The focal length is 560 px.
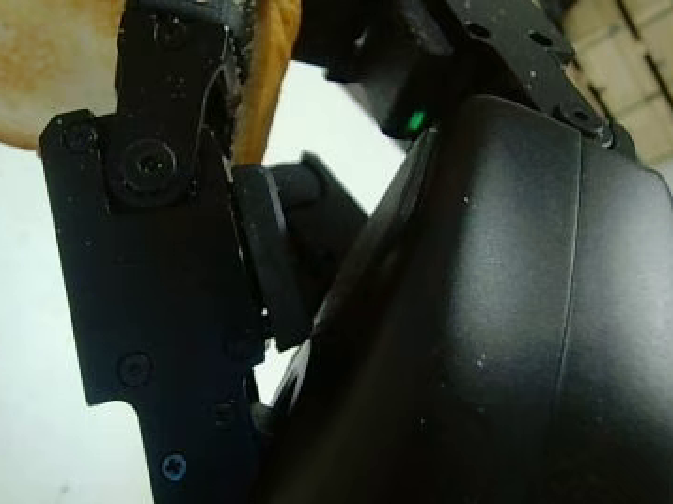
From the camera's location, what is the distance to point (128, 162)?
6.9cm

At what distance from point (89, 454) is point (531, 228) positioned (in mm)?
198

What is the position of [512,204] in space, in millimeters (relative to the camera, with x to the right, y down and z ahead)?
(20, -6, 67)

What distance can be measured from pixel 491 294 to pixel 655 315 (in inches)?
0.77

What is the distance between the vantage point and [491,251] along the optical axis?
63 millimetres

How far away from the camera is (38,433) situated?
0.643 ft

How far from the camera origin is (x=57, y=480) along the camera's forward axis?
0.641 feet

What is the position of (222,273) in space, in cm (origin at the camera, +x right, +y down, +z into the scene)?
(-1.4, 0.3, 7.0)

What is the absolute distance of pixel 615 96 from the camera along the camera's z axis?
319.8cm

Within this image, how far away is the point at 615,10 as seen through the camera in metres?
2.964

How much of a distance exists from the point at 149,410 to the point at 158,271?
17 mm

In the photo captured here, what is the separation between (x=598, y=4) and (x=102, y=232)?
343.7 cm

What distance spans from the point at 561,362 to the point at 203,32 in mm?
59

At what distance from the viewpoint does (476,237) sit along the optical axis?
2.48 inches

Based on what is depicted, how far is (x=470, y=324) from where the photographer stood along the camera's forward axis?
0.059m

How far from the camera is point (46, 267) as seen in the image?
21.9 cm

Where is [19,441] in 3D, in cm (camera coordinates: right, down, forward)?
(-11.0, 6.6, 19.0)
